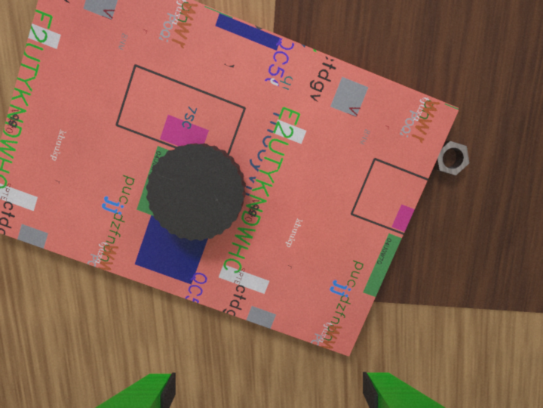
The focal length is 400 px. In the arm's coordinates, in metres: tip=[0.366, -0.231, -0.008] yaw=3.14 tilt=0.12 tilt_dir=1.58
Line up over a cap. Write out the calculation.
Cap: pixel (196, 191)
Going straight down, the gripper lands at: (269, 311)
Error right in the image: about -0.028 m
Error up in the image: about 0.056 m
Image right, in the arm's axes = (cos(yaw), sin(yaw)) = (cos(3.14), sin(3.14)) = (-1.000, 0.002)
Image up, in the arm's axes = (-sin(yaw), cos(yaw)) = (-0.002, -1.000)
Move = error right * image right + error up * image up = -0.028 * (-1.000, 0.002) + 0.056 * (-0.002, -1.000) = (0.028, -0.056) m
New position = tip + move = (0.366, -0.231) + (0.028, -0.056) = (0.394, -0.287) m
Distance to move = sqrt(0.028^2 + (-0.056)^2) = 0.063 m
Already lined up (within 0.02 m)? 0.063 >= 0.02, so no
